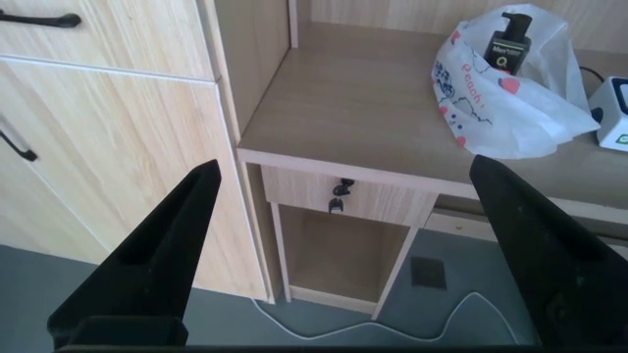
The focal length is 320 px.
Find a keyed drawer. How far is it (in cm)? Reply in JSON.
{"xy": [383, 202], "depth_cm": 51.8}
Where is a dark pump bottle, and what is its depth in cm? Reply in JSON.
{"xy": [508, 44], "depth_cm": 51.1}
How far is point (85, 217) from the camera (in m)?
0.722
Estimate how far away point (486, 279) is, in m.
1.036
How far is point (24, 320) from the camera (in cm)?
90.5
